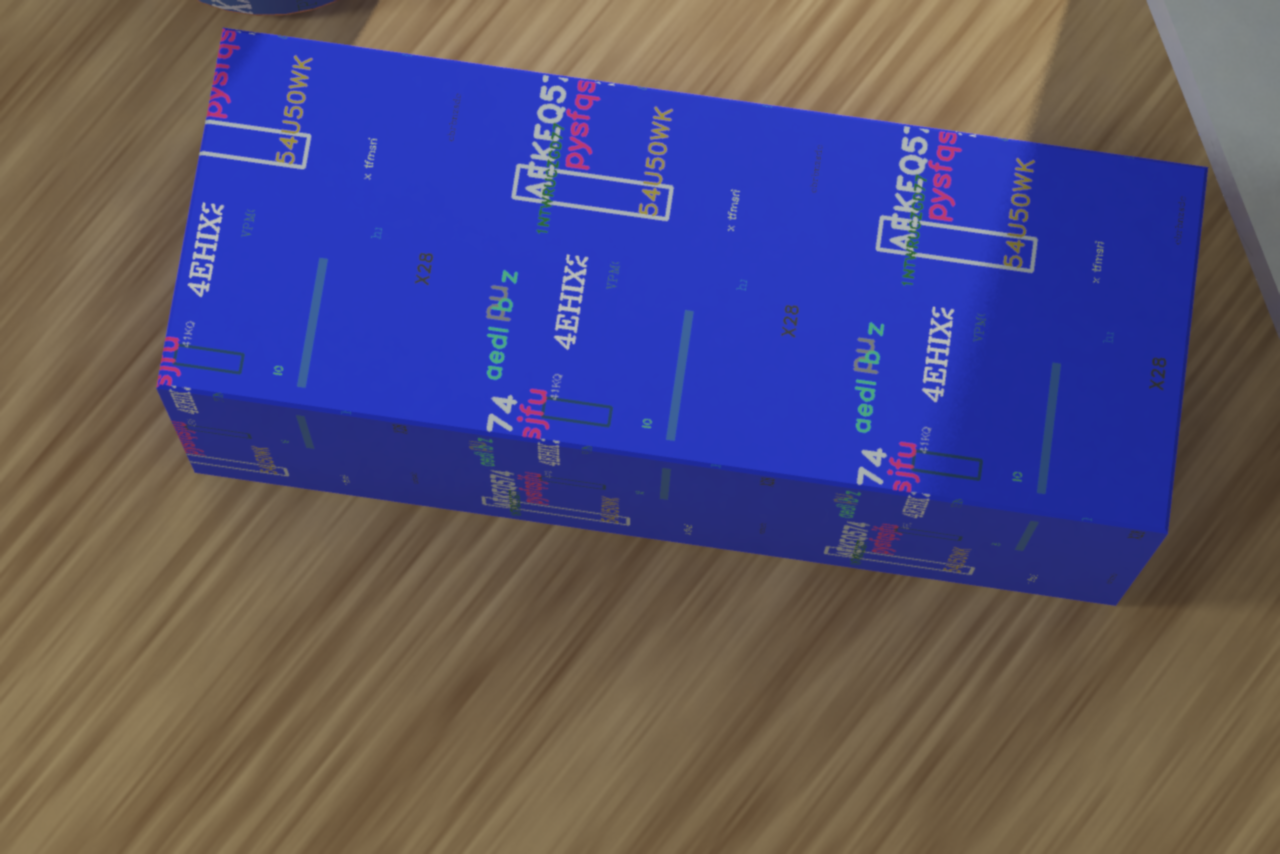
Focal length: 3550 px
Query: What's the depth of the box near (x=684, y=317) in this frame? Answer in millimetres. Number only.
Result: 708
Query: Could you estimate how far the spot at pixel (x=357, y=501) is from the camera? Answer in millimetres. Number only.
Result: 772
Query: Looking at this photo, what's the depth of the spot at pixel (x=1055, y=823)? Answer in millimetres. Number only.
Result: 757
